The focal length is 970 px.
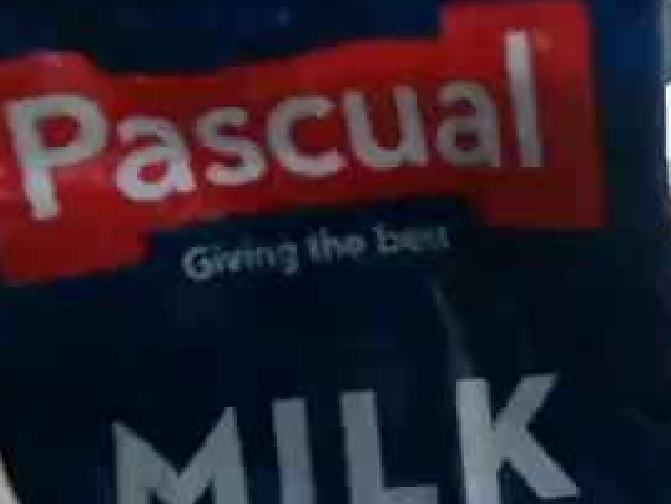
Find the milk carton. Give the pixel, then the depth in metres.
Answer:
[347,250], 0.085 metres

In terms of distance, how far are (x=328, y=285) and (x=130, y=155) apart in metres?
0.020

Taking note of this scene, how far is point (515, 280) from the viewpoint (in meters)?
0.083

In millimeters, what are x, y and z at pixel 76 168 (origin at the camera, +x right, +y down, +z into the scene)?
(-21, -7, 84)

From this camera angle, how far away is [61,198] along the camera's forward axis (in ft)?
0.280

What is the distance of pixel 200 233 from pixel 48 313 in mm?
15

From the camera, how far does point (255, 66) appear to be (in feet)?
0.262

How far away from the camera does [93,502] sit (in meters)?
0.094

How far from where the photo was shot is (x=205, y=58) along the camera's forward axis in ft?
0.262

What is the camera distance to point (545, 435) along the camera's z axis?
8.8 cm

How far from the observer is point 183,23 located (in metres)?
0.079

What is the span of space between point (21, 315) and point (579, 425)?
0.164 feet

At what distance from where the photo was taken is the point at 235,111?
0.082 m

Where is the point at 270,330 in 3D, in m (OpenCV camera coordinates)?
(-0.005, 0.007, 0.088)

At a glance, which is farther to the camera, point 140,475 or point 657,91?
point 140,475

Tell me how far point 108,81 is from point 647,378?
5.2 cm
